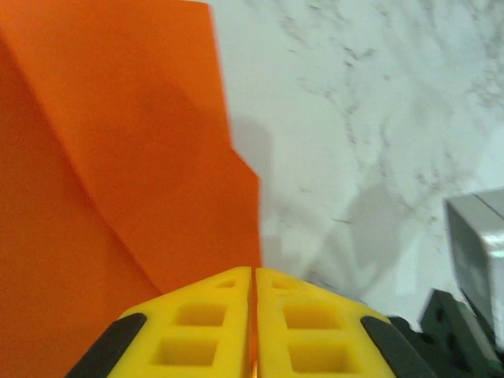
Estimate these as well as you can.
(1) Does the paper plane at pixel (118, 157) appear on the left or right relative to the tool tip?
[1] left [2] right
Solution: 1
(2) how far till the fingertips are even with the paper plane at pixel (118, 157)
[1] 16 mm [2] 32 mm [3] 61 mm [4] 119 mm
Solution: 1
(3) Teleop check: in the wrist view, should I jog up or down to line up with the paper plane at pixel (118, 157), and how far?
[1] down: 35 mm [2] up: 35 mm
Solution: 2
